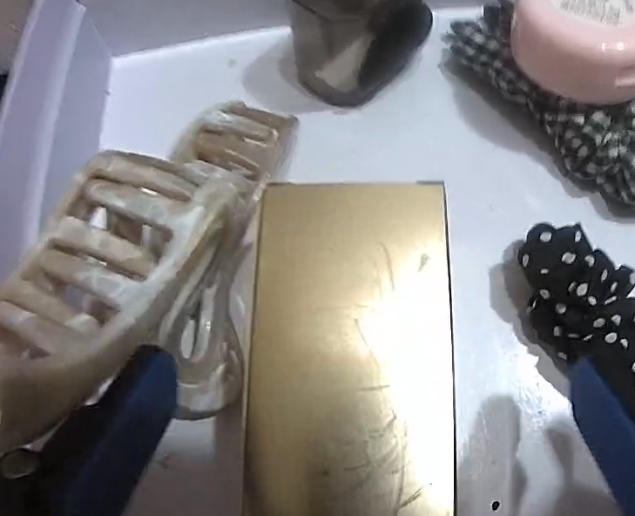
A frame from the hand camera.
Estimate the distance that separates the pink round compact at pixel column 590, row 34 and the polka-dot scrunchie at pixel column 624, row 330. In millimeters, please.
83 millimeters
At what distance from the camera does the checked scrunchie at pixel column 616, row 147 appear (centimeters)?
14.0 centimeters
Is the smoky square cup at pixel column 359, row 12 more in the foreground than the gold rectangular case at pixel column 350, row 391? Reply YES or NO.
NO
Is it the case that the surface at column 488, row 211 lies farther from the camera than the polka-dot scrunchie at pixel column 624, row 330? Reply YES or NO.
YES
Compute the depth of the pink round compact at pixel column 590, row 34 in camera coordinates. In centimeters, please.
12.6 centimeters
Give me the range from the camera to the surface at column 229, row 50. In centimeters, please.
19.2 centimeters
